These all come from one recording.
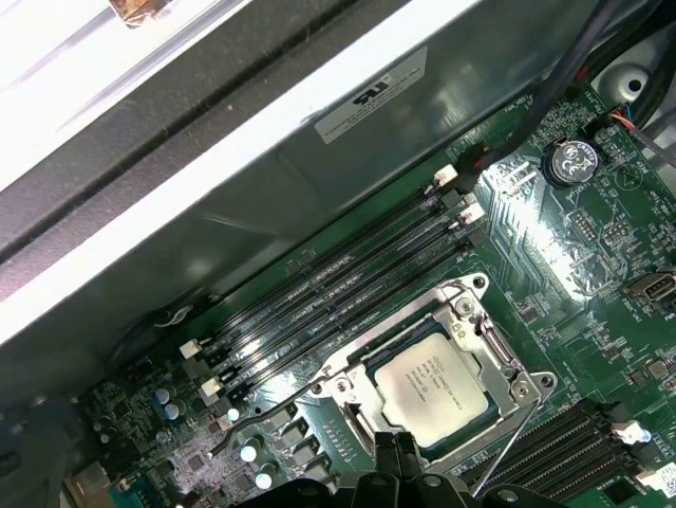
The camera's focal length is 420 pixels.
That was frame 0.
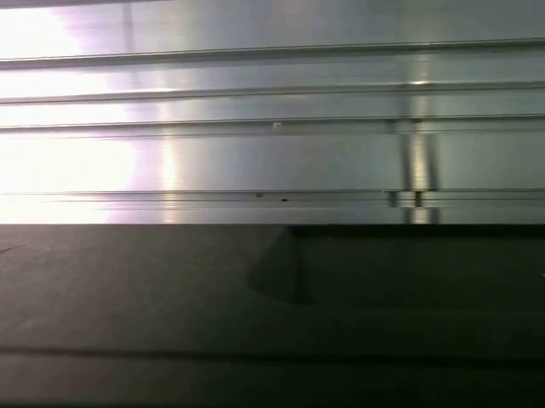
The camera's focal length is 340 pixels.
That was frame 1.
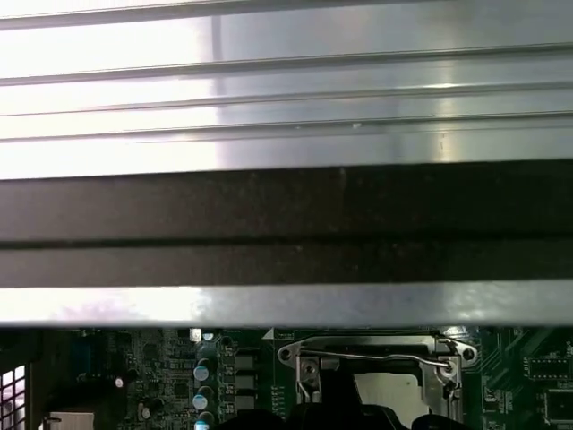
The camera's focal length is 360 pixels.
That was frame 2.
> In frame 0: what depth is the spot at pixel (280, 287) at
The distance from the camera to the spot at pixel (280, 287) comes out to 20.0cm.
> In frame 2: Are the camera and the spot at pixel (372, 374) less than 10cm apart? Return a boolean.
False
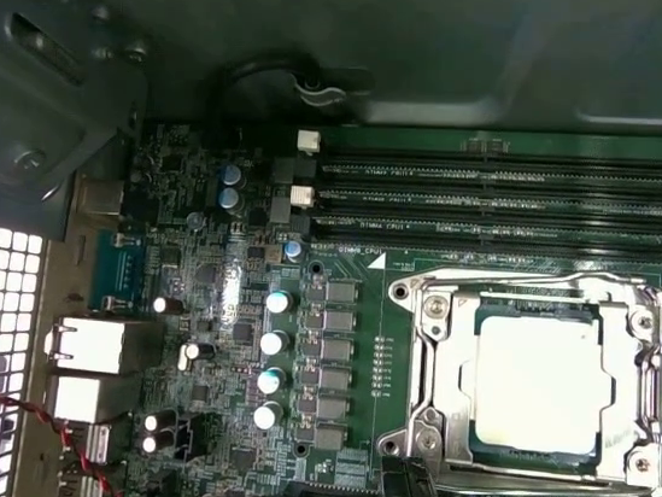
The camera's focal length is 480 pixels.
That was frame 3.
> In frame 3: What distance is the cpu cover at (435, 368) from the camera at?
The depth of the cpu cover at (435, 368) is 16.5cm.
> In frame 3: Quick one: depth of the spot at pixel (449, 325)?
The estimated depth of the spot at pixel (449, 325) from the camera is 16.7cm.
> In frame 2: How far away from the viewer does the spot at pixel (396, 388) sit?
The estimated depth of the spot at pixel (396, 388) from the camera is 18.5cm.
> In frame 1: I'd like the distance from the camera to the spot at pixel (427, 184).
Measured from the camera, the spot at pixel (427, 184) is 19.6cm away.
